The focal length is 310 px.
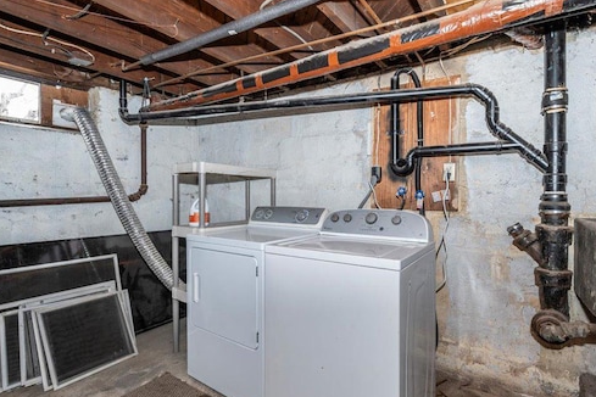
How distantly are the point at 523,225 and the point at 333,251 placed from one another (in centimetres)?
125

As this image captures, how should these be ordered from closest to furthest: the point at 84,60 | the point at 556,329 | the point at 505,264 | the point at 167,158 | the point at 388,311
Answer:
the point at 388,311, the point at 556,329, the point at 505,264, the point at 84,60, the point at 167,158

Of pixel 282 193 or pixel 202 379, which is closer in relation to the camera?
pixel 202 379

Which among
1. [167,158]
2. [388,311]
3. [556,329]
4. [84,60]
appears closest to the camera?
[388,311]

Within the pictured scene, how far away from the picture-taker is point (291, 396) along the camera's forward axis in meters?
1.58

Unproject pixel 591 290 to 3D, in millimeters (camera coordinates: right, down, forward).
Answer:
(1221, 381, 1236)

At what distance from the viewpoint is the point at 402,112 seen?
7.32 feet

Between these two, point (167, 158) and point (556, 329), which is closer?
point (556, 329)

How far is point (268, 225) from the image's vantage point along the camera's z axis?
7.85 ft

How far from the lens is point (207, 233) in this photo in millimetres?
2152

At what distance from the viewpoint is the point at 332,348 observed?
142cm

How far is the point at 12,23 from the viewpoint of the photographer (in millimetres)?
1942

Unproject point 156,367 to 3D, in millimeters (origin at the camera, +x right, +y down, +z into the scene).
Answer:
(-1006, 1213, 2326)

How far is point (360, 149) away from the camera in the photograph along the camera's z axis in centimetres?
242

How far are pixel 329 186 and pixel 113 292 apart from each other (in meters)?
1.91

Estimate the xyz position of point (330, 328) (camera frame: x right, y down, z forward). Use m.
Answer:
(0.15, 0.59, 1.42)

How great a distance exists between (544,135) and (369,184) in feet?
3.61

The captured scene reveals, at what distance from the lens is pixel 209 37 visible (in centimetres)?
172

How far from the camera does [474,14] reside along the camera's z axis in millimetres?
1280

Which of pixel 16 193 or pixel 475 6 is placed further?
pixel 16 193

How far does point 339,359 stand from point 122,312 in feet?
6.35

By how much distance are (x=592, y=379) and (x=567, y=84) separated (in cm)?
165

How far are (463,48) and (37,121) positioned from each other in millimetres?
3268
